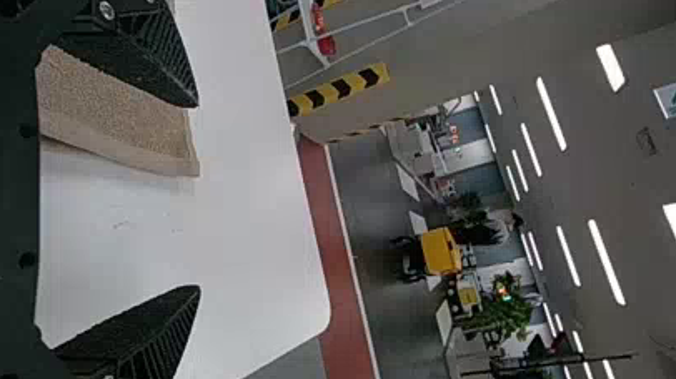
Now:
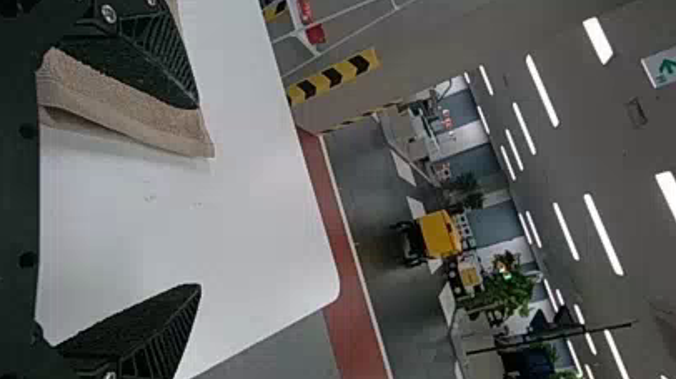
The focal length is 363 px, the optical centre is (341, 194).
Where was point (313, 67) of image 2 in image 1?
[323, 77]
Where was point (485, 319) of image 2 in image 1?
[481, 340]
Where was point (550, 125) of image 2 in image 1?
[557, 149]
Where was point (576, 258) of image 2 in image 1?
[578, 284]
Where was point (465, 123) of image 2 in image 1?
[472, 141]
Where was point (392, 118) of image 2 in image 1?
[399, 132]
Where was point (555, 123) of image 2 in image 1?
[562, 147]
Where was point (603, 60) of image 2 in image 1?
[615, 88]
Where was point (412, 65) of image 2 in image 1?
[422, 81]
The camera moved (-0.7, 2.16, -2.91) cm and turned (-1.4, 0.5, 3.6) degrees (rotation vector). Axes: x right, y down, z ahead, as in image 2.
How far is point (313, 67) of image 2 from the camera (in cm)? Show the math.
In image 1: (323, 77)
Lens distortion: small
With the camera's turn undone = (323, 77) rotated by (1.4, -0.5, -3.6) degrees = (312, 69)
Parallax in y = 69 - 67 = 2 px, too small to triangulate
Estimated depth: about 235.4 cm
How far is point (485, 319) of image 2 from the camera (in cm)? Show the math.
In image 1: (481, 340)
Lens distortion: small
With the camera's turn undone = (481, 340) rotated by (1.4, -0.5, -3.6) degrees = (485, 320)
Parallax in y = 320 - 319 = 1 px, too small to triangulate
Estimated depth: about 846.0 cm
